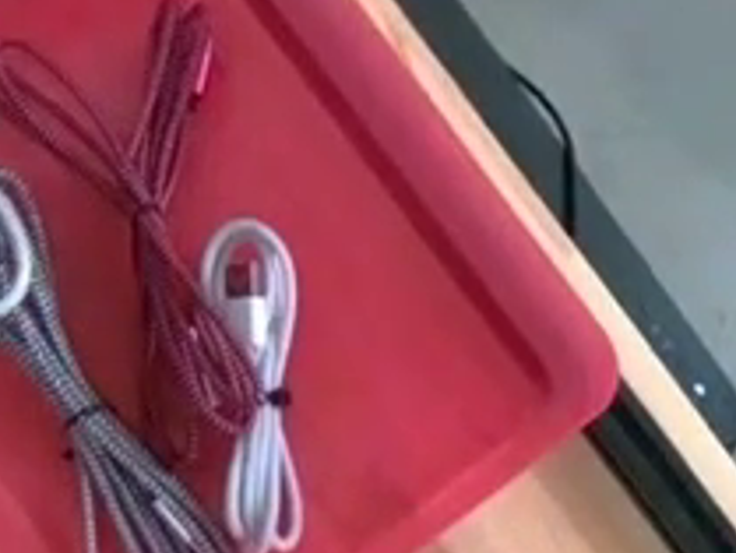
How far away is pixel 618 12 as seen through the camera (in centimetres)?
149.2

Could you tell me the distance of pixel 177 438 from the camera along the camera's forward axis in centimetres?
40.6

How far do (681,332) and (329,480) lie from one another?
3.019ft

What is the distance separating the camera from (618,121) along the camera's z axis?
4.735 feet

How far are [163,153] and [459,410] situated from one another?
0.14 metres

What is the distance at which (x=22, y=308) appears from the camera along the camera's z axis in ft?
1.32

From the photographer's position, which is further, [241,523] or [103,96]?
[103,96]

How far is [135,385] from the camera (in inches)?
16.33

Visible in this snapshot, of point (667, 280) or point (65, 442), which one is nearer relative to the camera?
point (65, 442)

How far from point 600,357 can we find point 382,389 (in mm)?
82

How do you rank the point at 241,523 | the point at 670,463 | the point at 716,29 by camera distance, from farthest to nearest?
the point at 716,29 > the point at 670,463 > the point at 241,523

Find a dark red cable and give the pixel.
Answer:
(139, 174)

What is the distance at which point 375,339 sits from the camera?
1.414ft

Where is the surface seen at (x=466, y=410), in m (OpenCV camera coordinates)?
(0.037, 0.050, 0.426)

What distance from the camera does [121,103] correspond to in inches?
17.54

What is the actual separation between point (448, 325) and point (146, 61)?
144 millimetres

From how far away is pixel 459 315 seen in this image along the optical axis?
1.434 ft

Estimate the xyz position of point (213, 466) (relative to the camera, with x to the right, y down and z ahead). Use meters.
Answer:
(-0.050, 0.065, 0.403)
